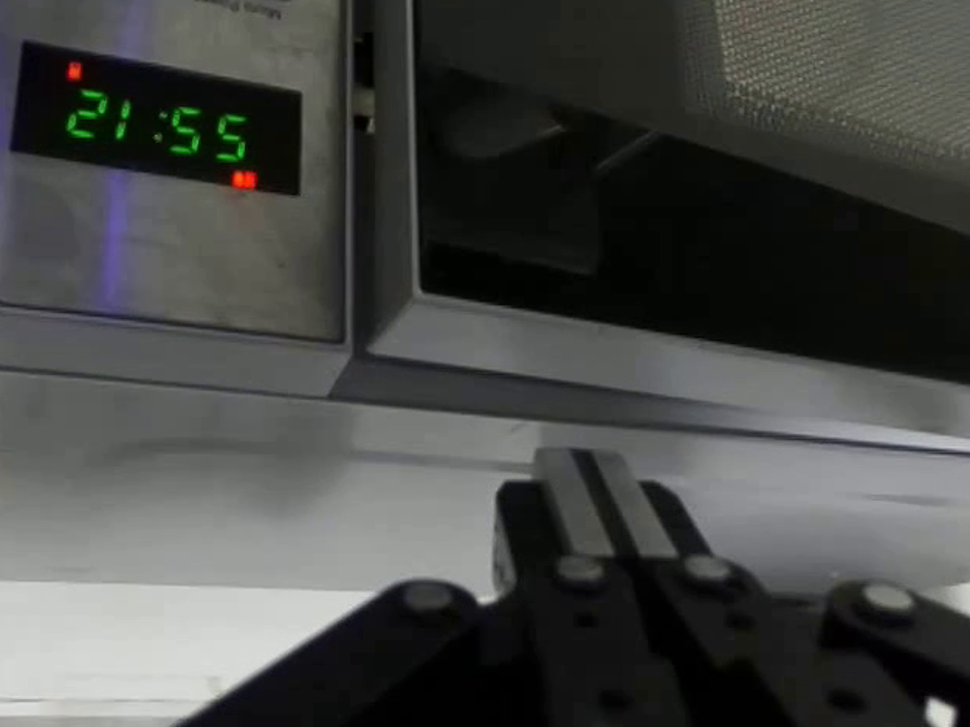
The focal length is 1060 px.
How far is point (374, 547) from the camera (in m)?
0.382
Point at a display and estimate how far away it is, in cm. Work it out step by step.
Pixel: (109, 110)
Edge pixels: (17, 96), (299, 143)
Size in the image = √((299 - 17)² + (143 - 96)²) = 286 px
Physical size ≈ 5.5 cm
Depth = focal length · physical size / size in the image = 1060 · 5.5 / 286 = 20.4 cm
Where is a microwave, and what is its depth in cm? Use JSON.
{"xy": [783, 161], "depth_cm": 23.4}
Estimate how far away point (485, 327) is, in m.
0.195
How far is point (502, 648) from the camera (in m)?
0.120
